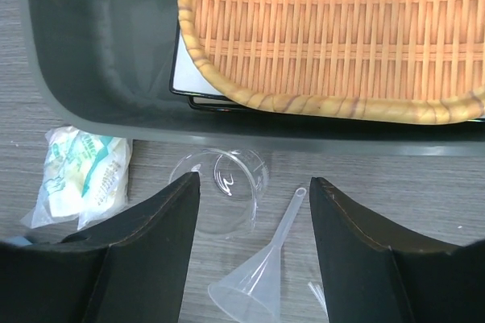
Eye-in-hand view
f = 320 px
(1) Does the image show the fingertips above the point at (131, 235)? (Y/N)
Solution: Y
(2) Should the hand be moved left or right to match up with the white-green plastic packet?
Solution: left
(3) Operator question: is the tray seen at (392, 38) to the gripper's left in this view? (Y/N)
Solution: N
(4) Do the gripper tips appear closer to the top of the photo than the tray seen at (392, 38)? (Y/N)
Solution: N
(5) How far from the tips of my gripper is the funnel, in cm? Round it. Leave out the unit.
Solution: 16
